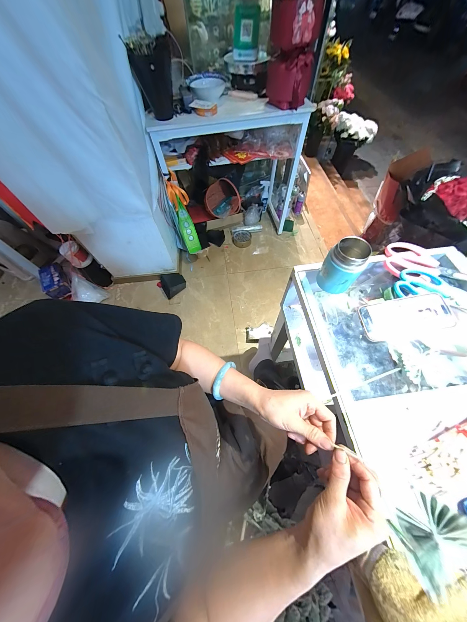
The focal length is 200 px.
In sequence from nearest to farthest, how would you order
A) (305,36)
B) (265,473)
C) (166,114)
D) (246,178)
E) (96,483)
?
(96,483) < (265,473) < (305,36) < (166,114) < (246,178)

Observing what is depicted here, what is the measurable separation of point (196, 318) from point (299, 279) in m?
0.89

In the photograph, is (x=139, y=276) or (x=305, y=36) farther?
(x=139, y=276)

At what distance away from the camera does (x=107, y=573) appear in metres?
0.16

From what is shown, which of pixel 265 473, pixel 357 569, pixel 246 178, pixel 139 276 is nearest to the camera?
pixel 357 569

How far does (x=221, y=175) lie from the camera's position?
4.408 ft

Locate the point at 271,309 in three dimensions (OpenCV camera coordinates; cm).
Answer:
(24.4, -0.8, 128.5)

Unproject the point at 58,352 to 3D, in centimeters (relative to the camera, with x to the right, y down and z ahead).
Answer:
(-15.0, 3.6, 17.1)

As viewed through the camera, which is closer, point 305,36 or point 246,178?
point 305,36

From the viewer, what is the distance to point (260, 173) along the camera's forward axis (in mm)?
1721

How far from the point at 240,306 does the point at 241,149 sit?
2.967 ft

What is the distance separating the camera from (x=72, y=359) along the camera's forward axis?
177 millimetres

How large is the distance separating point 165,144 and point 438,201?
1.23 meters

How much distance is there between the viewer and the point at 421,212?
0.77 m

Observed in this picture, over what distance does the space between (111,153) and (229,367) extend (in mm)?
953

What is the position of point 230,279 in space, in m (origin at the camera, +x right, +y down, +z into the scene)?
(-0.024, -0.221, 1.403)

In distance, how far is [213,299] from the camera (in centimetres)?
133.9

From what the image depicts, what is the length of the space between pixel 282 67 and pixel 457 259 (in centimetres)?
105.1

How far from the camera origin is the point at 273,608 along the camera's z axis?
0.757 ft

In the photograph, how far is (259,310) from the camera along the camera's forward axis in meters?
1.28

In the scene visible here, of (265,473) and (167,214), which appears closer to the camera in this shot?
(265,473)

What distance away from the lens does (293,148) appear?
3.615ft

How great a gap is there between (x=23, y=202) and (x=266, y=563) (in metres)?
1.33
